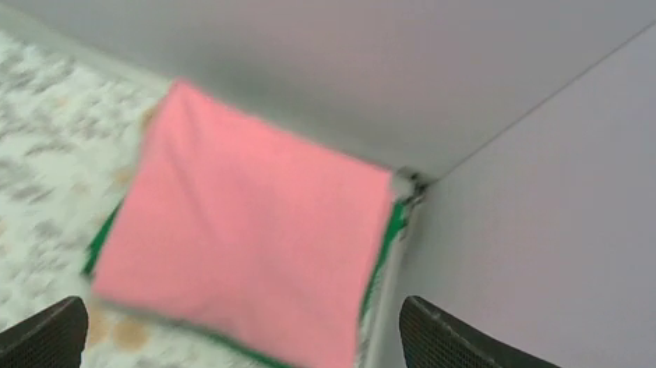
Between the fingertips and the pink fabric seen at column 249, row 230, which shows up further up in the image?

the pink fabric seen at column 249, row 230

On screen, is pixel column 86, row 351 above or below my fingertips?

below

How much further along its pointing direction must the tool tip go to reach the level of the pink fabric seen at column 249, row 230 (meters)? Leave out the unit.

0.224

